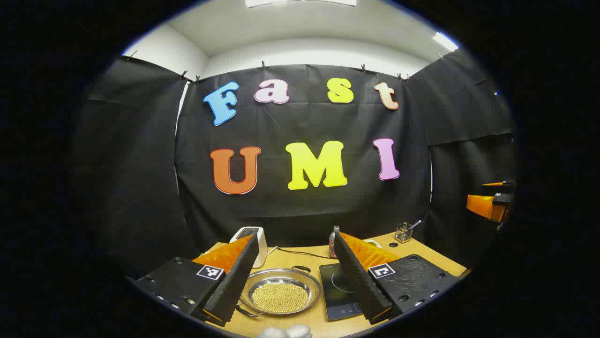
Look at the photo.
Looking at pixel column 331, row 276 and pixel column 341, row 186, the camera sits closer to pixel column 331, row 276.
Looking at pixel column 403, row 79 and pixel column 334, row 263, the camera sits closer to pixel column 334, row 263.
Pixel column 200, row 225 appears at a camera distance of 73.1 centimetres.
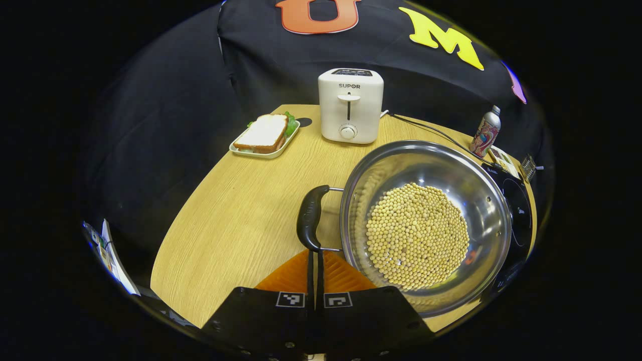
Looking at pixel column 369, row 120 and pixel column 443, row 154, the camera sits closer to pixel column 443, row 154.
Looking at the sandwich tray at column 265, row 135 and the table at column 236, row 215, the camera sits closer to the table.
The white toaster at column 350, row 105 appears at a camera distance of 24.0 centimetres.
